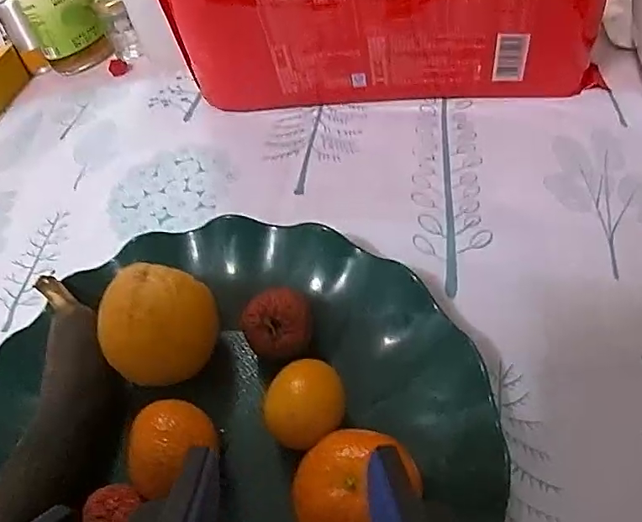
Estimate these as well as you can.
depth of the point at 373,298 22.1cm
depth of the point at 318,391 18.5cm
depth of the point at 292,508 18.1cm
depth of the point at 283,342 21.0cm
depth of the point at 87,358 20.8cm
depth of the point at 56,253 29.8cm
Depth of the point at 145,388 from the viewer? 22.1cm
